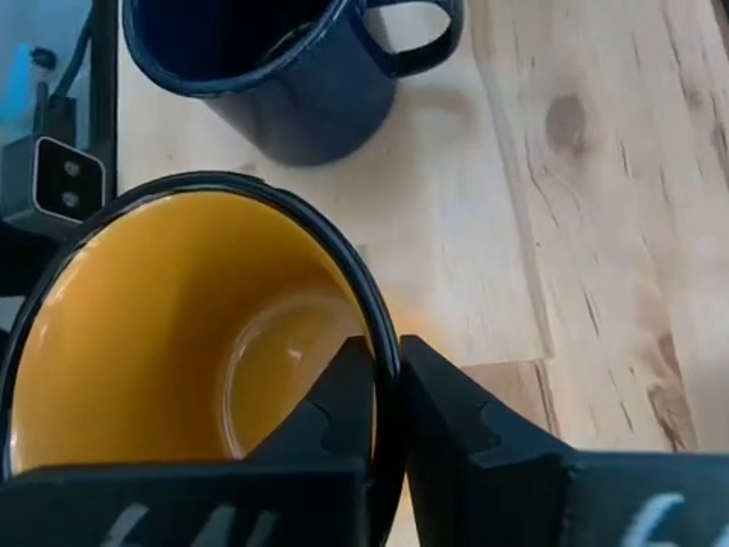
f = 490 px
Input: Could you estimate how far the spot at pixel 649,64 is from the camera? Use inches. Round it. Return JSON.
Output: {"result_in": 9}
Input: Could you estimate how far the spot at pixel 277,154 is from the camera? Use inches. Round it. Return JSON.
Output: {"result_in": 10}
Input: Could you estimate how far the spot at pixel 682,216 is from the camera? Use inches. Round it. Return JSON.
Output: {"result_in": 8}
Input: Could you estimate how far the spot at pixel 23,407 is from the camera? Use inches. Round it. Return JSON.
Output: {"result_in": 4}
